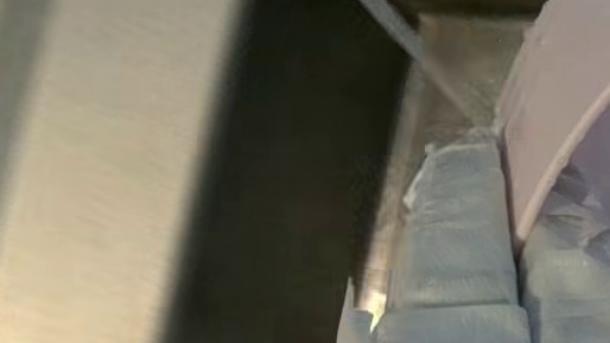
1. Tell which is farther away: the point at column 194, row 54 or the point at column 436, row 120.
It's the point at column 436, row 120.
2. Which is nearer to us in this shot, the point at column 239, row 46 or the point at column 412, row 97?
It's the point at column 239, row 46.
3. What's the camera's distance to the point at column 119, row 292? Give it in cm.
The camera is 52.5 cm from the point at column 119, row 292.
4. What distance separates the point at column 71, row 4 from the camera? Give it in cm.
The camera is 58.0 cm from the point at column 71, row 4.
